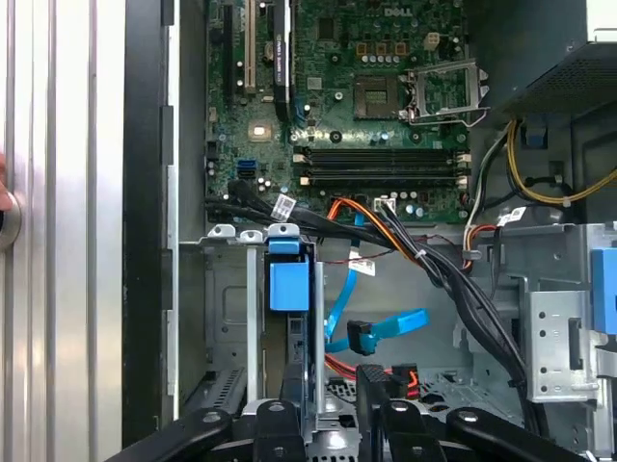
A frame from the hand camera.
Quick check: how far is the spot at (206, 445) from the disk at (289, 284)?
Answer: 11.8 centimeters.
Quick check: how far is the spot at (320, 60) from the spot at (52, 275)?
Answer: 33.0 centimeters.
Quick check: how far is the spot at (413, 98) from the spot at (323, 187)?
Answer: 11.7 centimeters.
